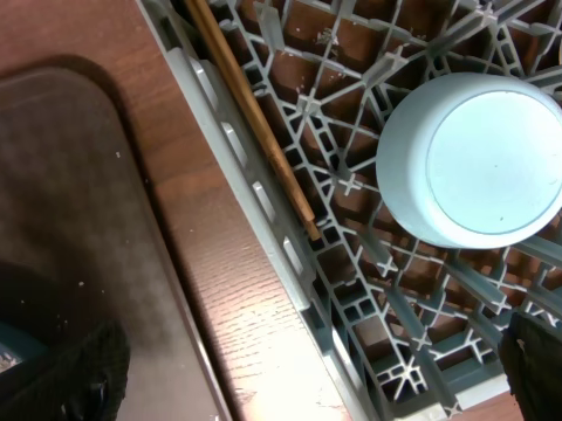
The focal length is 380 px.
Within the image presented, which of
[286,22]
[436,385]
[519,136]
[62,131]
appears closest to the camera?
[519,136]

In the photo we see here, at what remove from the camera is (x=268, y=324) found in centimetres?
33.1

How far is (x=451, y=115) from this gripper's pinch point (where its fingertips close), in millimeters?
162

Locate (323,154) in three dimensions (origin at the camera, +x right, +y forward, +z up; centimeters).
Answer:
(3.3, 28.6, 4.2)

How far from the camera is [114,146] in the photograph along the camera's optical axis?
0.312m

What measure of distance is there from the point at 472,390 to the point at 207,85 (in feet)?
1.005

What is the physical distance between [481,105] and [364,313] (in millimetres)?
182

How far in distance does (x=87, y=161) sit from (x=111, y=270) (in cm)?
9.1

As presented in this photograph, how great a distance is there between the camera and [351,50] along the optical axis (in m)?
0.289

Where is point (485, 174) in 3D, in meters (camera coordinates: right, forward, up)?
(0.115, 0.205, 0.020)

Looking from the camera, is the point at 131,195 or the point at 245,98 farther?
the point at 131,195

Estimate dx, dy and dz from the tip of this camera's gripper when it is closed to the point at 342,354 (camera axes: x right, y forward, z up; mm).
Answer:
(32, 143, -57)

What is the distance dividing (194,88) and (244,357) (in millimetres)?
235

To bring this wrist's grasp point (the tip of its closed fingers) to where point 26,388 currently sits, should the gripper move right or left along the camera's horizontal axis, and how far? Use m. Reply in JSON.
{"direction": "left", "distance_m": 0.049}

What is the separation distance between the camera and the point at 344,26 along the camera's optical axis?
28.6 cm

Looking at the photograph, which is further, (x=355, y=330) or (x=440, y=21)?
(x=355, y=330)

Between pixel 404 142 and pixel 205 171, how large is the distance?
16.4 cm

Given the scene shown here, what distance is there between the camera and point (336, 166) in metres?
0.292

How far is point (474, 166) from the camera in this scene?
205 mm

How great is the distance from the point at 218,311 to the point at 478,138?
9.57 inches

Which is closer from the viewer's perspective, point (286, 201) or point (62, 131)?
point (286, 201)

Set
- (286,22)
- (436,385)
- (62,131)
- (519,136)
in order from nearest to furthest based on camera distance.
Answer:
(519,136), (436,385), (286,22), (62,131)

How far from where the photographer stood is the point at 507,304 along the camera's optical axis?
0.305 meters

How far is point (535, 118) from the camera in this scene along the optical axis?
0.198 m

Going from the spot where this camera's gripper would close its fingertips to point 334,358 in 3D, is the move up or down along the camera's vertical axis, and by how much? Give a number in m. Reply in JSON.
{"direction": "down", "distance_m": 0.054}

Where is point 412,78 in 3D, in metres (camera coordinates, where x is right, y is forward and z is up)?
(0.099, 0.278, 0.099)

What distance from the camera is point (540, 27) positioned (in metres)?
0.256
